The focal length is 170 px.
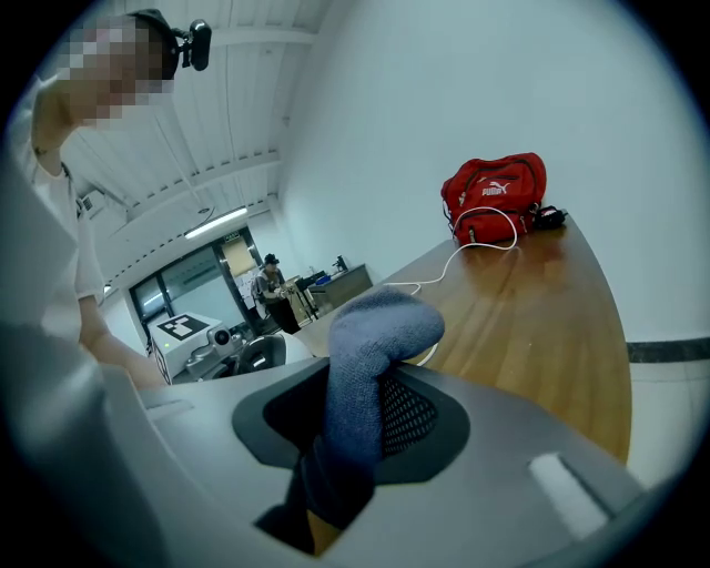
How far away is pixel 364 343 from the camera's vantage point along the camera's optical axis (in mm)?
80

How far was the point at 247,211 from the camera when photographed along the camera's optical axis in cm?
336.3

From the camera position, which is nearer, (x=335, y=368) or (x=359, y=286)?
(x=335, y=368)

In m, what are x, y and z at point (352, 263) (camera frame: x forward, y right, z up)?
(1.857, -0.040, 0.173)

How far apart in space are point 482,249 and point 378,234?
3.090 feet

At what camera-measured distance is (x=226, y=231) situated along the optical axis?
3.277m

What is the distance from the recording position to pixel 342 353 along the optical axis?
8.2 centimetres

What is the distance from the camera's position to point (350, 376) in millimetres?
76

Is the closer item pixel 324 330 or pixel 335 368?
pixel 335 368

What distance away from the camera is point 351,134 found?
1.032 meters

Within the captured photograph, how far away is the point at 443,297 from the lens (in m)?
0.293

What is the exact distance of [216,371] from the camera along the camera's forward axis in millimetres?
136

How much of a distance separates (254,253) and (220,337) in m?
4.135

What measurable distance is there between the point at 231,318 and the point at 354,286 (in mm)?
3431

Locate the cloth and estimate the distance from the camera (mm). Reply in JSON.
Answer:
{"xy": [371, 362], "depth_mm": 77}

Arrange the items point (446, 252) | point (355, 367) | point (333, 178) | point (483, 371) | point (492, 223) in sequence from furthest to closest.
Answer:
point (333, 178), point (446, 252), point (492, 223), point (483, 371), point (355, 367)

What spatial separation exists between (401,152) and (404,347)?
109.7cm

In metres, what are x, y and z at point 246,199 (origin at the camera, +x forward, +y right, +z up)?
(3.063, -2.357, 1.728)
